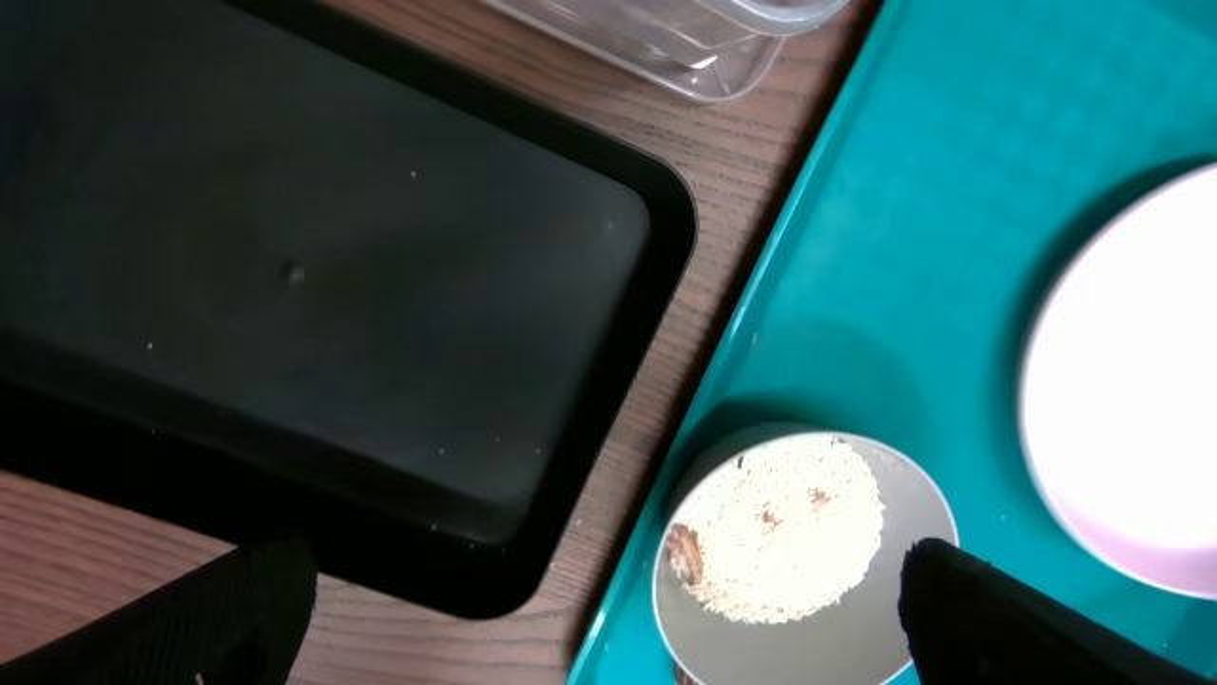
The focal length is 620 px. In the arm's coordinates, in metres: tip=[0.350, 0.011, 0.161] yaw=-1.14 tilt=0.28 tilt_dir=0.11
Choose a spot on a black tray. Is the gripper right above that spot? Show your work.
Black tray: pixel (328, 373)
Where the gripper would land: (571, 351)
Offset right in the image ≈ -0.100 m
Offset up in the image ≈ -0.008 m
Image right, in the arm's axes = (cos(yaw), sin(yaw)) = (cos(-1.14), sin(-1.14)) = (0.418, -0.909)
Image up, in the arm's axes = (-sin(yaw), cos(yaw)) = (0.909, 0.418)
Move = offset right × image right + offset up × image up = -0.100 × (0.418, -0.909) + (-0.008) × (0.909, 0.418) = (-0.049, 0.088) m
New position = tip + move = (0.350, 0.011) + (-0.049, 0.088) = (0.301, 0.099) m
Distance to move = √((-0.049)² + 0.088²) = 0.101 m
Lined up (within 0.02 m)? 0.101 ≥ 0.02, so no
